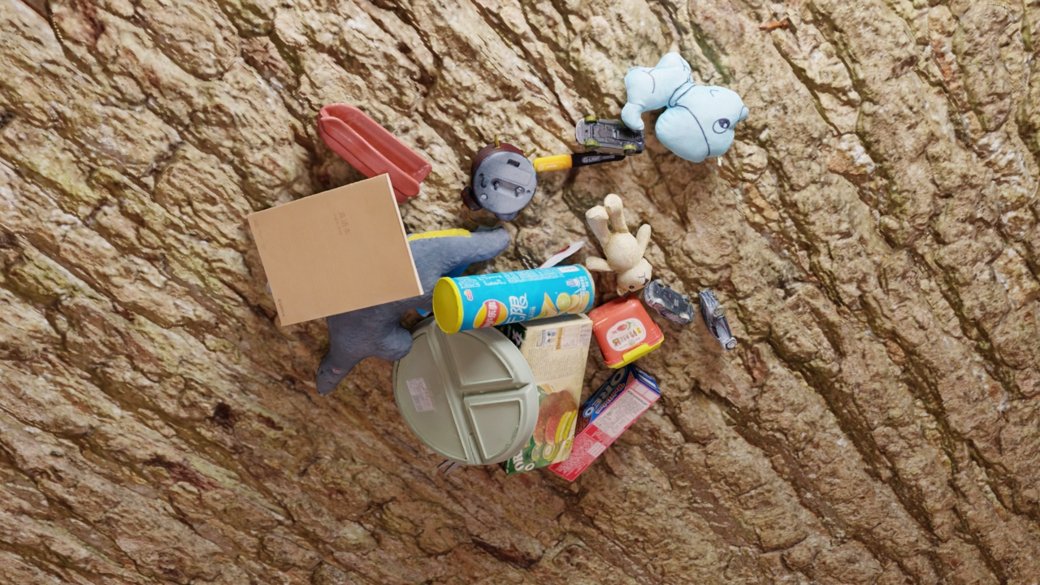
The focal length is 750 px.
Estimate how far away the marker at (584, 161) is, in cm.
96.7
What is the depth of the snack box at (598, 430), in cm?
115.6
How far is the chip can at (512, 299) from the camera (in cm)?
97.6
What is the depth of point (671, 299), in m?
1.063
